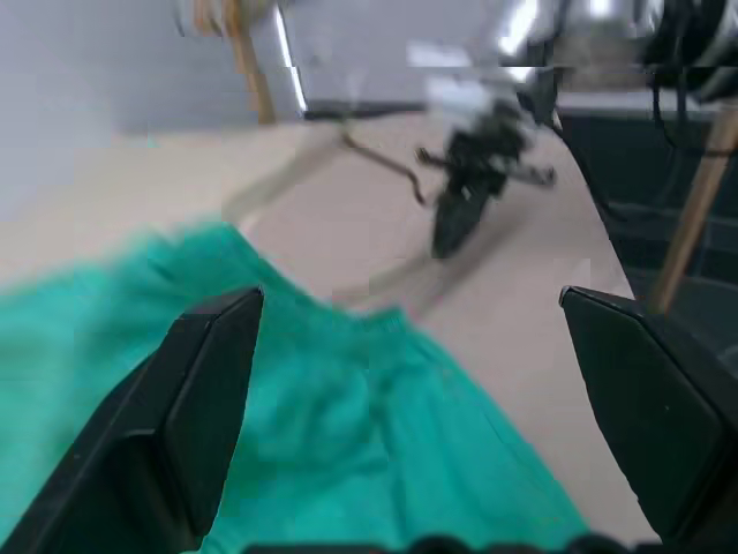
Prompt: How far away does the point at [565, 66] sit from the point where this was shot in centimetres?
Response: 30.5

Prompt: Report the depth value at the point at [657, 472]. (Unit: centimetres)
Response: 7.2

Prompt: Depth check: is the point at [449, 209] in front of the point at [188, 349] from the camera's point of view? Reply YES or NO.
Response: NO

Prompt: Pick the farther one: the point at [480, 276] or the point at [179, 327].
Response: point at [480, 276]

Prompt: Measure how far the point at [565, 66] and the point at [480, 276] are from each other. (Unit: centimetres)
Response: 17.5

